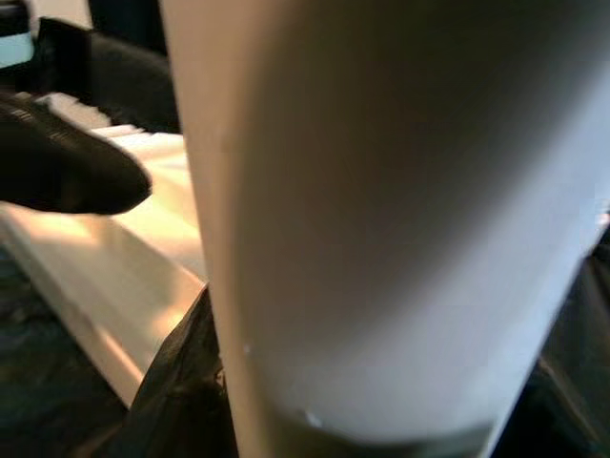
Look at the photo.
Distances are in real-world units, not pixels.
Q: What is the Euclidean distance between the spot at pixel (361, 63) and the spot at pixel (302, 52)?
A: 0.3 inches
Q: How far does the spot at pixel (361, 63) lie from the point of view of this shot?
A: 1.6 inches
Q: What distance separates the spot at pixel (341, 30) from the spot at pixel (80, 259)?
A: 8.2 inches
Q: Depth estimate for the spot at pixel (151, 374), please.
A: 2.5 inches
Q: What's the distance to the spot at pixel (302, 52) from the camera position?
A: 1.7 inches
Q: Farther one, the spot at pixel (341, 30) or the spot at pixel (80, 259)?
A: the spot at pixel (80, 259)
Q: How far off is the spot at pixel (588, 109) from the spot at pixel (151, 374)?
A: 2.8 inches
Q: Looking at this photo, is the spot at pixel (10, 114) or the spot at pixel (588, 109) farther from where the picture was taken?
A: the spot at pixel (10, 114)
